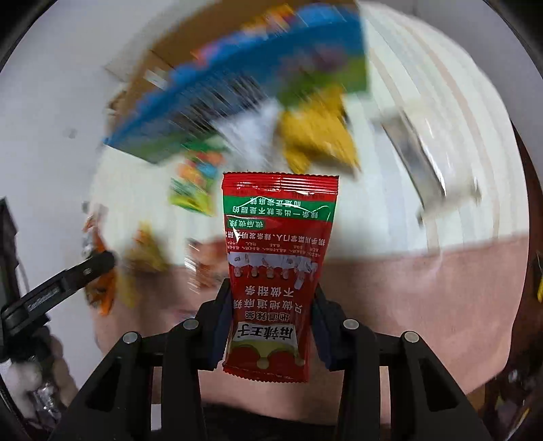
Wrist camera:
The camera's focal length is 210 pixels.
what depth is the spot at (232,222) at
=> The spot at (232,222) sits about 8.5cm away.
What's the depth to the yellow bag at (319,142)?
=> The camera is 18.1cm from the yellow bag at (319,142).
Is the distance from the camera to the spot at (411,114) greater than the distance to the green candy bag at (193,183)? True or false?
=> False.
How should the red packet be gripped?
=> Grip it gently by its sides so the thin wrapper and its contents aren't crushed.
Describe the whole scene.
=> A black gripper holds a shiny red and green packet up close to the camera. Behind it, several blurry, colorful packets are scattered over a pale and brownish surface. A box with a blue side sits near the top.
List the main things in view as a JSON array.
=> ["red and green packet", "black gripper fingers", "blue-sided box", "yellow packet", "silver-white packets", "small green packet"]
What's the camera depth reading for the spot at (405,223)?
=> Roughly 16.8cm from the viewpoint.
